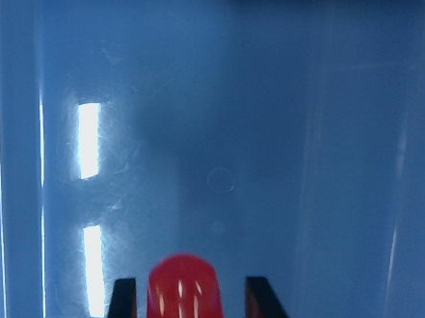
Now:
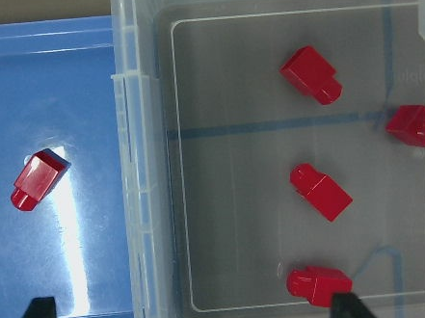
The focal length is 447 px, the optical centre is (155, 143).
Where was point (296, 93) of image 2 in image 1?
out of view
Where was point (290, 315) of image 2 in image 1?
out of view
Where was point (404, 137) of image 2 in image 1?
out of view
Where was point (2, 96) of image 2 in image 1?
[187, 58]
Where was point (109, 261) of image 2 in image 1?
out of view
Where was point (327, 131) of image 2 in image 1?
out of view
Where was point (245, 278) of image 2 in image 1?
out of view
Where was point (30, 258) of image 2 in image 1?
out of view
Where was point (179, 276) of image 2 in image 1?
out of view
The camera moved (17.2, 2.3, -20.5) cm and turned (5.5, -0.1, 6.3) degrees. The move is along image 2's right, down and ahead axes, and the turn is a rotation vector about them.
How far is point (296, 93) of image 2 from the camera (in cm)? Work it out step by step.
In image 1: out of view, so can't triangulate
Depth by eye ≈ 45.9 cm
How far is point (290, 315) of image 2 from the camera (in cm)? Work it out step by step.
In image 1: out of view, so can't triangulate
Depth by eye ≈ 48.0 cm
